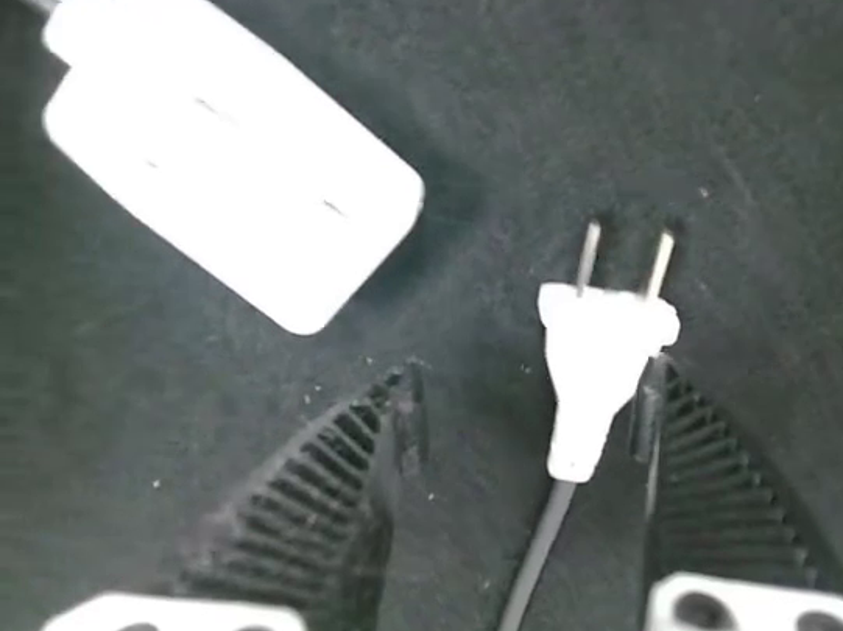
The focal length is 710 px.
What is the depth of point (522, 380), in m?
0.137
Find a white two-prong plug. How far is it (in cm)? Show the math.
Location: (603, 332)
Opposite edges: (545, 354), (660, 347)
Apparent size = √((660 - 545)² + (354 - 347)²) = 115 px
True size ≈ 2.1 cm
Distance from the camera = focal length × true size / apparent size = 710 × 2.1 / 115 = 13.0 cm
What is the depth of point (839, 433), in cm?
14.6
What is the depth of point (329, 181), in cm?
10.8
